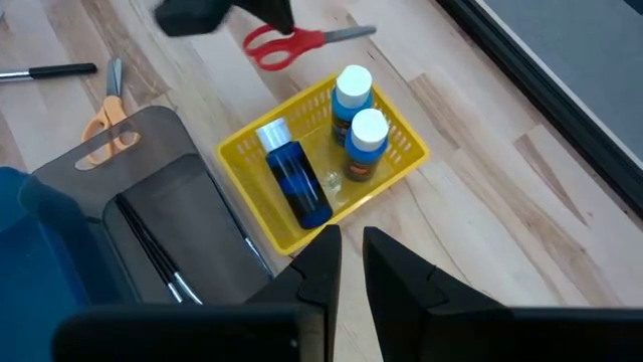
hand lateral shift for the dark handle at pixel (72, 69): 29.3 centimeters to the left
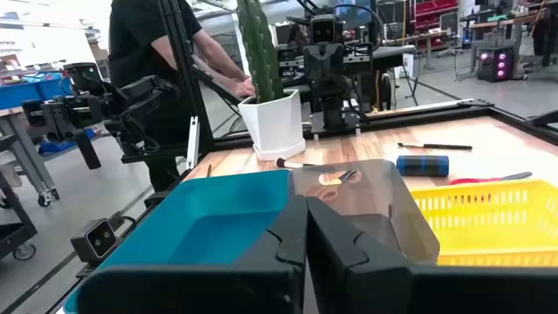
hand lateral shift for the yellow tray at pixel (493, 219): 23.9 centimeters to the right
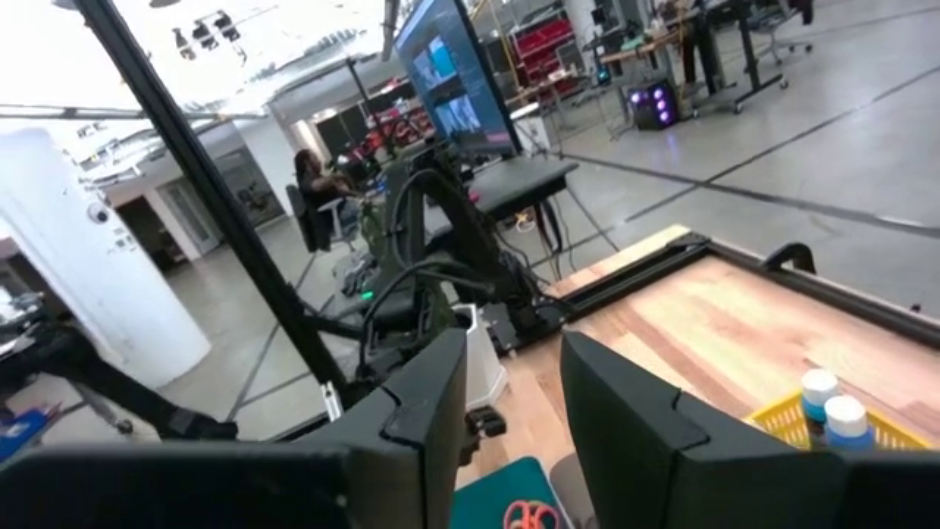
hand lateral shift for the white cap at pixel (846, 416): 30.4 centimeters to the right
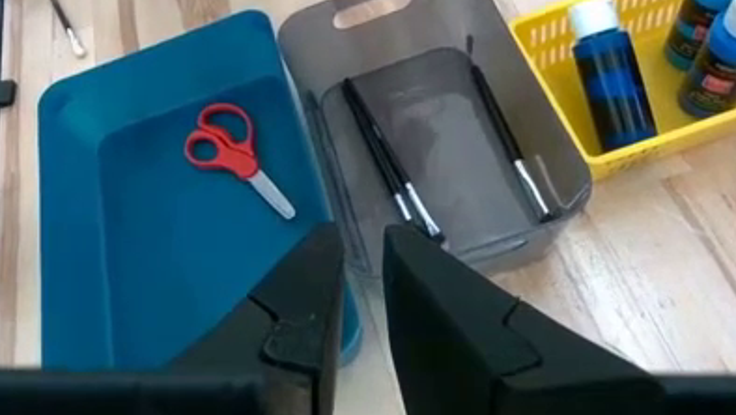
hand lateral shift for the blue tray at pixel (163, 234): 11.7 centimeters to the left
